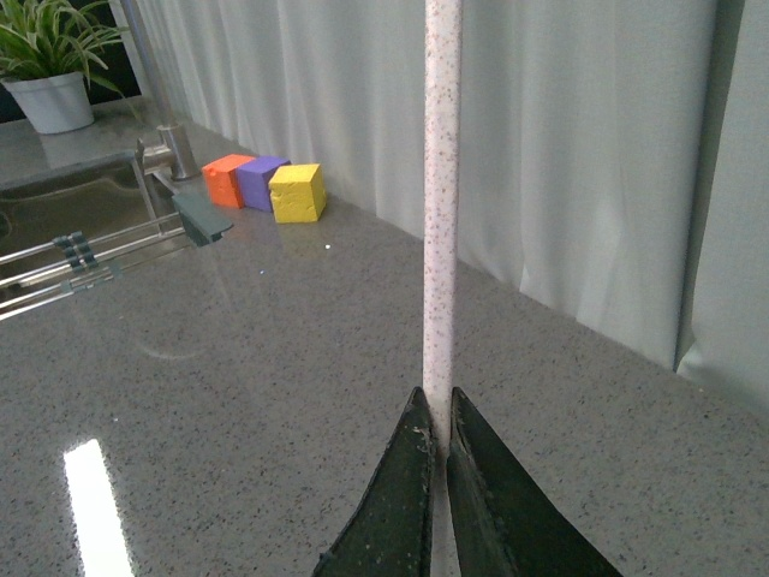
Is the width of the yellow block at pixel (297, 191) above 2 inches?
yes
